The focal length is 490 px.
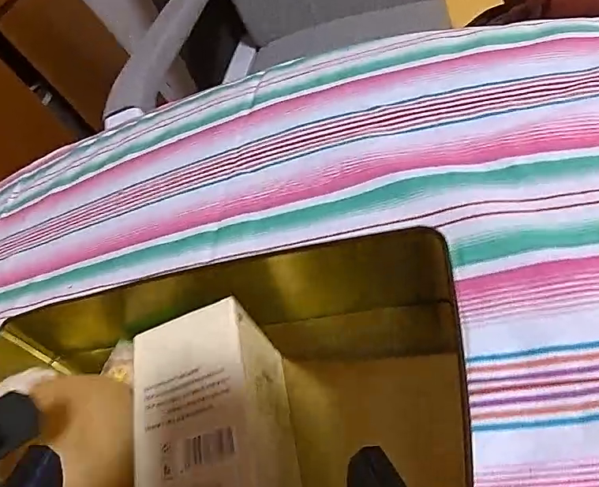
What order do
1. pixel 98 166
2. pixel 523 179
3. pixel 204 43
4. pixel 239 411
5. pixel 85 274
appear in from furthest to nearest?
pixel 204 43, pixel 98 166, pixel 85 274, pixel 523 179, pixel 239 411

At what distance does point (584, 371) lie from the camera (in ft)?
0.545

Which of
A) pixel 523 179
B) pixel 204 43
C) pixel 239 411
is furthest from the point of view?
pixel 204 43

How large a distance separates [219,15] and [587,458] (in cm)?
97.6

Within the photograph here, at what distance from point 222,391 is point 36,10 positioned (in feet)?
3.981

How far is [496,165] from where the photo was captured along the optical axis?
24.5 cm

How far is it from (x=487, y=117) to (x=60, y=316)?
0.918ft

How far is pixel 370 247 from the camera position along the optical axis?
0.626 ft

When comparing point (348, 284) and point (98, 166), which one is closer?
point (348, 284)

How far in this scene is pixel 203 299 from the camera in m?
0.231

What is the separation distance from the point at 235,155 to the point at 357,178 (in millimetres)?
106

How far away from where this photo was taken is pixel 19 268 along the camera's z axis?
39.9cm

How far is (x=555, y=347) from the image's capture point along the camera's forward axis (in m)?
0.177

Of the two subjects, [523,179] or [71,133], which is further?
[71,133]

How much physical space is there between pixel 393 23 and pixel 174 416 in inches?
30.12

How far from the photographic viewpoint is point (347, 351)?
8.48 inches

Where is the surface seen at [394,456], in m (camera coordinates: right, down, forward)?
(0.040, 0.082, 0.178)

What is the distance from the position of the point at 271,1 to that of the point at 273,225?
0.708 metres

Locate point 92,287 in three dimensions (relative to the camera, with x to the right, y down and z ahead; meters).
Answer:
(-0.148, 0.030, 0.325)

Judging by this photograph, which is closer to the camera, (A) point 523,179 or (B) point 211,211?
(A) point 523,179

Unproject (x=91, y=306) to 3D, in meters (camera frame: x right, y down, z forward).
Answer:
(-0.114, 0.033, 0.248)

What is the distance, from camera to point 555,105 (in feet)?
0.830

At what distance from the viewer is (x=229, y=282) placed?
21.8cm
